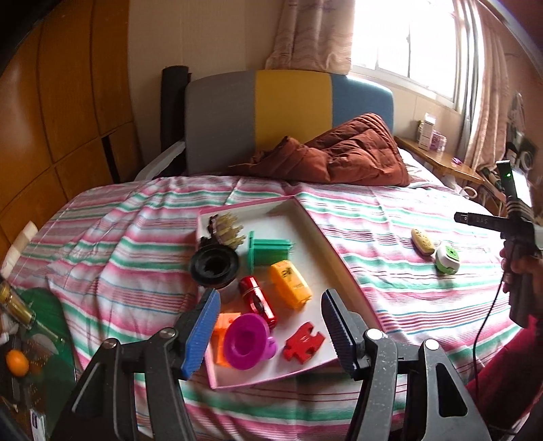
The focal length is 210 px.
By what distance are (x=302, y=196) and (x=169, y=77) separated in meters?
1.11

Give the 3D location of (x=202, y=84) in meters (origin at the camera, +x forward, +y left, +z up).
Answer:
(0.832, 0.349, 0.793)

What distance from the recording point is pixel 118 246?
0.33 m

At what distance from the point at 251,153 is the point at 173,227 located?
2.411 ft

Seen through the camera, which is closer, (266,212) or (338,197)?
(266,212)

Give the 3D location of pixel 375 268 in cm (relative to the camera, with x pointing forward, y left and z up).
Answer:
(30.0, -16.8, -5.0)

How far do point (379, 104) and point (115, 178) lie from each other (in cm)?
157.3

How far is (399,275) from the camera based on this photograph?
0.29m

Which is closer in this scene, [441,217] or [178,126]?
[441,217]

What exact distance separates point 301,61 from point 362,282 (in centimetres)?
114.4

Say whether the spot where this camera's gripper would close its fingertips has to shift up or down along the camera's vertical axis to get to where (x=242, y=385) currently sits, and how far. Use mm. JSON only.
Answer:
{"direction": "down", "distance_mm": 101}

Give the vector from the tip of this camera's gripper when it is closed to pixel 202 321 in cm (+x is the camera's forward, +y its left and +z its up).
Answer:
(-4.4, 3.1, -0.4)

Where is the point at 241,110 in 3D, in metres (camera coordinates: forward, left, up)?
(0.883, 0.138, 0.623)

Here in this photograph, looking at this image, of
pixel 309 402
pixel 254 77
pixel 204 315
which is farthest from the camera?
pixel 254 77

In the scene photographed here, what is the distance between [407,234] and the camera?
375 mm

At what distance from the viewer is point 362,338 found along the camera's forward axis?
0.07 meters

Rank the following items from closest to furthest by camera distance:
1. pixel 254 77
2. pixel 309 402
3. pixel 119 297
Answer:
pixel 309 402, pixel 119 297, pixel 254 77

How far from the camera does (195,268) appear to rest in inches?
8.43

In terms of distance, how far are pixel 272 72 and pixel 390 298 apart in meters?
1.07

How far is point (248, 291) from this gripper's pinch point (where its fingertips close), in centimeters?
11.6

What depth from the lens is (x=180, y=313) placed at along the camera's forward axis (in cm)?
23.5

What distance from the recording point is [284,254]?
28.6 cm

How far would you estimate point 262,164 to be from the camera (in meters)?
0.49

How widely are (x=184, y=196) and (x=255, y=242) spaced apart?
286 millimetres

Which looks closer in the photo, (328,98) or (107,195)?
(107,195)

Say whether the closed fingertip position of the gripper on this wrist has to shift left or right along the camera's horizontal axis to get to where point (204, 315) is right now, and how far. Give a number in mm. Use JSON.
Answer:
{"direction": "left", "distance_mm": 31}

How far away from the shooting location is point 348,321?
8.3cm
